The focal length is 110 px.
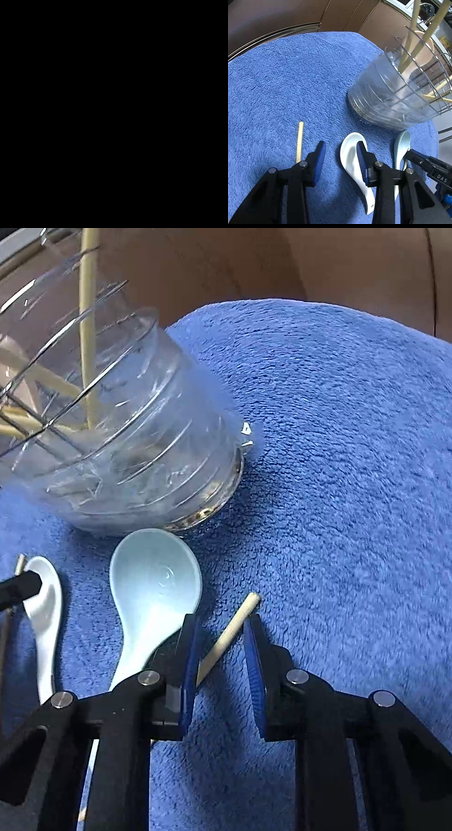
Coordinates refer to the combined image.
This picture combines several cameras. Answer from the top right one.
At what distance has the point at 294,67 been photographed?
0.155 metres

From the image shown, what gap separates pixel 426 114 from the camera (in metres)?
0.114

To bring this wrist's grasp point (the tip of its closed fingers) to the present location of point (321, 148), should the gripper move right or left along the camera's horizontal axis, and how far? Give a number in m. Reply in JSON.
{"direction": "left", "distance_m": 0.020}

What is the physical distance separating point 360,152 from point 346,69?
163 millimetres

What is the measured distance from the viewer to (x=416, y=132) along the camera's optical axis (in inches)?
8.90

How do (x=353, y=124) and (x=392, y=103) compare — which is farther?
(x=353, y=124)

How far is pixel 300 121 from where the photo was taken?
0.122 m

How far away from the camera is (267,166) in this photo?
0.283 feet

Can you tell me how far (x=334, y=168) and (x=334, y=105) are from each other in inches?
3.49

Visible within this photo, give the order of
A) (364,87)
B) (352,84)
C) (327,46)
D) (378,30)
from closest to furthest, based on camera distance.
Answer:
1. (364,87)
2. (352,84)
3. (327,46)
4. (378,30)

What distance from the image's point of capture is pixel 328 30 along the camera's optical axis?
19.02 inches

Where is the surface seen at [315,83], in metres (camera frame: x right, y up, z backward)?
(-0.038, 0.045, -0.159)

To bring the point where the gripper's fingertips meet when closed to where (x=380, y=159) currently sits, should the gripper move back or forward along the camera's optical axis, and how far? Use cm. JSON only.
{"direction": "forward", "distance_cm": 2.0}

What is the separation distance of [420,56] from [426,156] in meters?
0.197

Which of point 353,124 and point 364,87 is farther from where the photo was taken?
point 353,124

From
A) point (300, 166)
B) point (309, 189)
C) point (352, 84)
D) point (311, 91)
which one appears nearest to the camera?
point (300, 166)

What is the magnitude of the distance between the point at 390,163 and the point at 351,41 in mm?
341

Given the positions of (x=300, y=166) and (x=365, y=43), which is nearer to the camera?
(x=300, y=166)

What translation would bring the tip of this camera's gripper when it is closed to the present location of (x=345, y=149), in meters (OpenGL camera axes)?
(0.004, -0.003, 0.013)

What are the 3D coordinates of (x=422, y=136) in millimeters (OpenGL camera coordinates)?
(240, -69, -234)

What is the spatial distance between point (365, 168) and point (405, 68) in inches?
3.77

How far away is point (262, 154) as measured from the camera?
8.9cm

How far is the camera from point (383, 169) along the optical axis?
67 mm

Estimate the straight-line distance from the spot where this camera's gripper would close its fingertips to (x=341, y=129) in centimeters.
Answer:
2.2

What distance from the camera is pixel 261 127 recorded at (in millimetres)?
101

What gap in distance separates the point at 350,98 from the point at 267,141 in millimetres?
129

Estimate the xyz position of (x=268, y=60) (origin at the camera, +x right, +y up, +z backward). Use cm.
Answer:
(-12.6, 9.3, -13.9)
